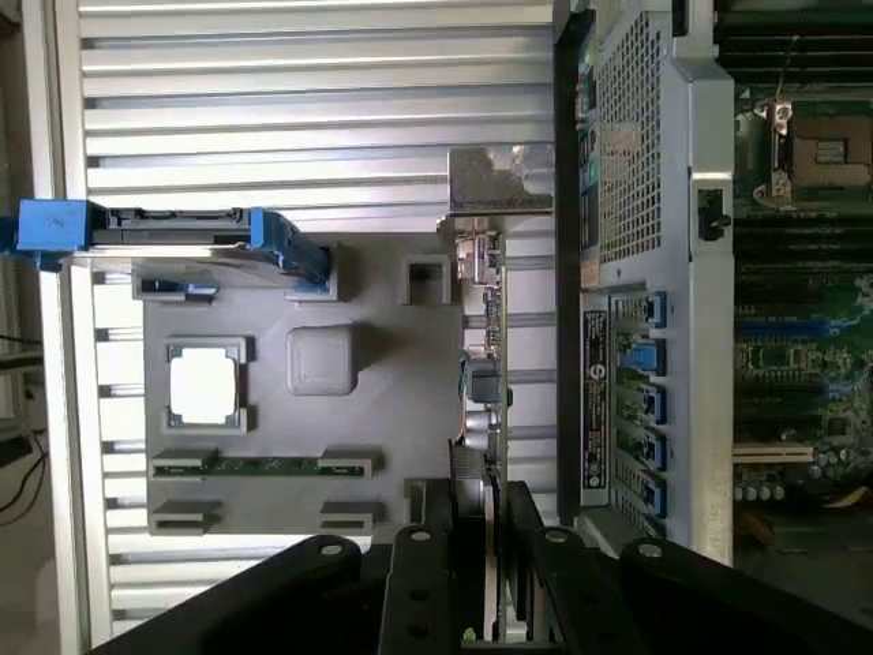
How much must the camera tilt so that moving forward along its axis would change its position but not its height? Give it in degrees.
89 deg.
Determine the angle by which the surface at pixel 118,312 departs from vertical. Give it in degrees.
90 deg.
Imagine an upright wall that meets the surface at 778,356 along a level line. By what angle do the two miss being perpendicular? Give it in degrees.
1 deg.
